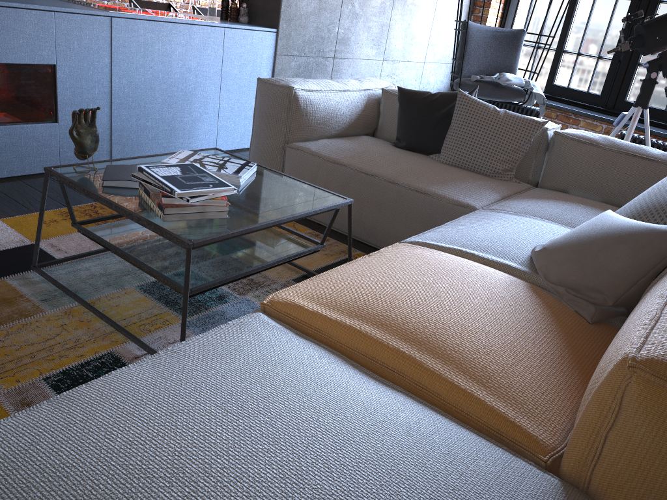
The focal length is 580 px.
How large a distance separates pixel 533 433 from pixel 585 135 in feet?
7.13

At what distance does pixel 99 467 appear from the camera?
0.84m

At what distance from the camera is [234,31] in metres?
3.73

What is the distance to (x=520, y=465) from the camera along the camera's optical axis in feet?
3.39

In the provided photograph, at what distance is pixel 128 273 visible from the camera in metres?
2.20

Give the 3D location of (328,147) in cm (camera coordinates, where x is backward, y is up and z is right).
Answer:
(-300, 55, -3)

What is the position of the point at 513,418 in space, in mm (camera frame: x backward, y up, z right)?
(-1130, -323, 352)

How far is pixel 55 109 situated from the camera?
3010mm

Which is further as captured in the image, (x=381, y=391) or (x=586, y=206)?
(x=586, y=206)

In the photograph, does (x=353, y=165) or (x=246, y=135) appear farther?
(x=246, y=135)

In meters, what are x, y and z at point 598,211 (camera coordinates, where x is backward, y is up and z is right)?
(-2.48, 0.18, 1.14)

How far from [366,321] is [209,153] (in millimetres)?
1359

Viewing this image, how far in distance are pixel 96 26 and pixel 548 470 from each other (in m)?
2.99

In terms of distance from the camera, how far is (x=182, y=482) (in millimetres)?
827

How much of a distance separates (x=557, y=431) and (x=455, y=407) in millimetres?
199

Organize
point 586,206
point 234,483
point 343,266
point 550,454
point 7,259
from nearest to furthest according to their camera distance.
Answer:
point 234,483, point 550,454, point 343,266, point 7,259, point 586,206

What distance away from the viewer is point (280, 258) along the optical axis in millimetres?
2020

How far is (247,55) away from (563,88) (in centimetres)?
333

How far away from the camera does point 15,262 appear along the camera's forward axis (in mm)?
2141

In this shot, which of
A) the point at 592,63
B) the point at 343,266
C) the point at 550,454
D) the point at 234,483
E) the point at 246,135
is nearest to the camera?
the point at 234,483

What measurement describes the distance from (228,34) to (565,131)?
215 cm

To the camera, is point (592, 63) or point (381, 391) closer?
point (381, 391)

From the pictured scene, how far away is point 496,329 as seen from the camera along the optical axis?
1.38 m
